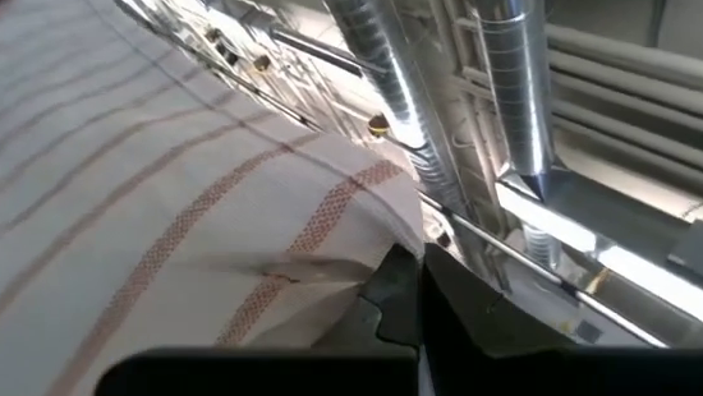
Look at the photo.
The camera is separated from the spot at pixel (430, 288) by 8 cm.
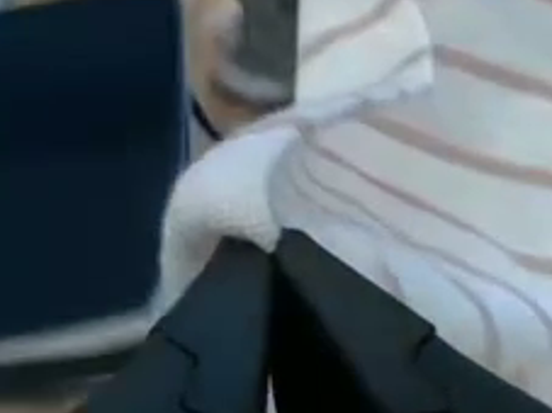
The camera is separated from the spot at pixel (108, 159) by 65 cm.
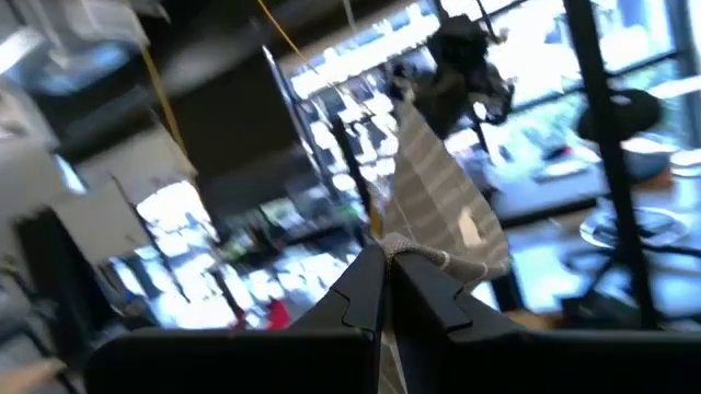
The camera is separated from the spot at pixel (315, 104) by 296 cm.
